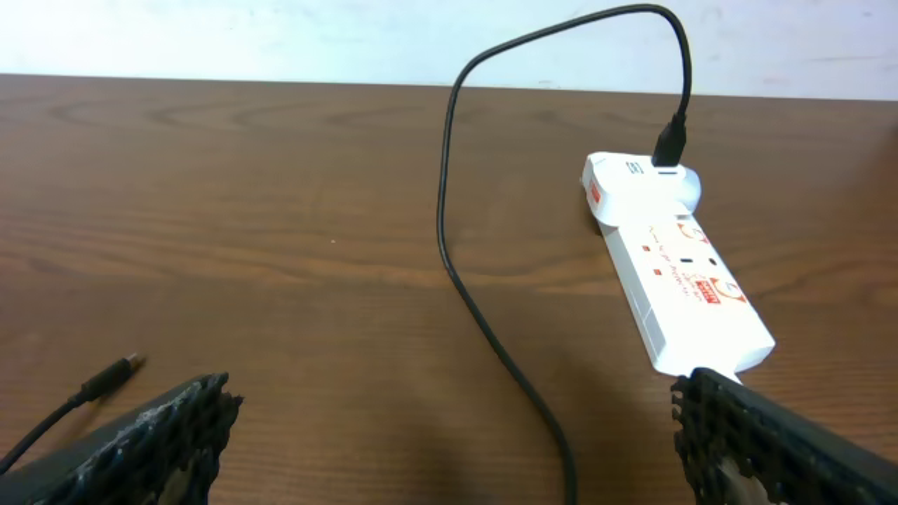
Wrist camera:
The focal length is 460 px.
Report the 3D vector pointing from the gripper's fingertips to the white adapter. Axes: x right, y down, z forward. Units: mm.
(135, 7, 140)
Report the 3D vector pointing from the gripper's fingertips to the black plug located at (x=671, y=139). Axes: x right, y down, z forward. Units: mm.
(150, -108, 204)
